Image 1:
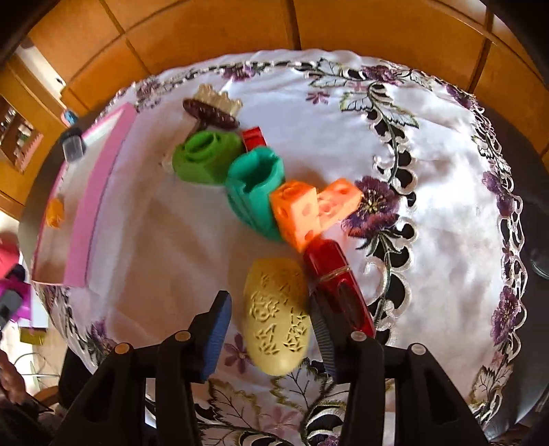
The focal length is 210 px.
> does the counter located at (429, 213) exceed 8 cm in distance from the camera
yes
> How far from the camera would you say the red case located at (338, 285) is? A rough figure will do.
12 cm
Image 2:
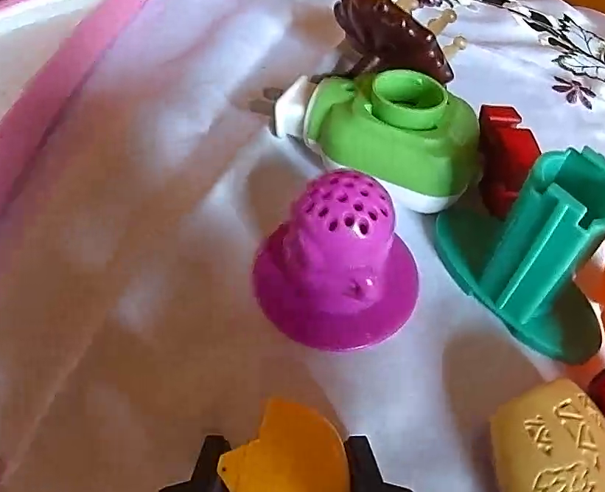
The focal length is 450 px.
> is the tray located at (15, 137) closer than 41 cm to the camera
yes
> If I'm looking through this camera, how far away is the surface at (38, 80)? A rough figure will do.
19 cm
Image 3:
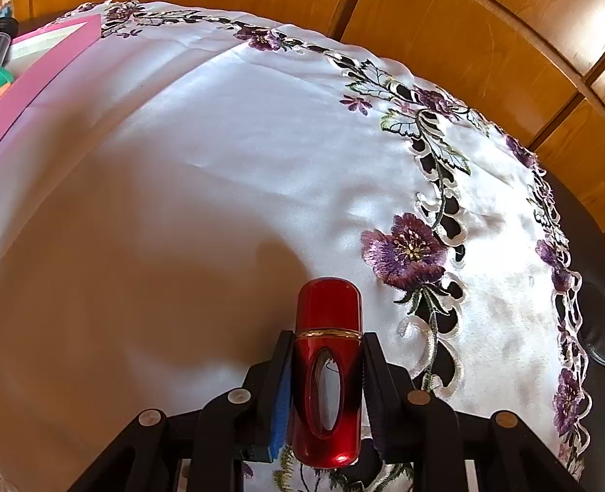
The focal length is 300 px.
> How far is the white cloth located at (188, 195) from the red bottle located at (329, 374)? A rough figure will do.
11 cm
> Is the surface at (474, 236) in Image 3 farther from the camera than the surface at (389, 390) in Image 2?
yes
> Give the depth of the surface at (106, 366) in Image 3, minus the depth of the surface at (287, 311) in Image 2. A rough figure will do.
-5 cm
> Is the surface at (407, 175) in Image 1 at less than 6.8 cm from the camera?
no
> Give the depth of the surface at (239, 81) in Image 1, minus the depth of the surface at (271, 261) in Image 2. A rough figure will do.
8 cm
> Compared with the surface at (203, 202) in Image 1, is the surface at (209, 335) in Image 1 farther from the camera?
no
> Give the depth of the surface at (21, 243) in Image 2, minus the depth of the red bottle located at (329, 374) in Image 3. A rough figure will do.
7 cm
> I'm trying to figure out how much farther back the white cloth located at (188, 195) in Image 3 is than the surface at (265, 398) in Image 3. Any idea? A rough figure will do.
7 cm
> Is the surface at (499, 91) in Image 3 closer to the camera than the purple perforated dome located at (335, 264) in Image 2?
no
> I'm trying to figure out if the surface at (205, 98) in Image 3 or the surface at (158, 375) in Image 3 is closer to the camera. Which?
the surface at (158, 375) in Image 3
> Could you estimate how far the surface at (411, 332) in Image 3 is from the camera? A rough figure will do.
14 cm
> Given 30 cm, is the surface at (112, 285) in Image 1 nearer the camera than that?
yes
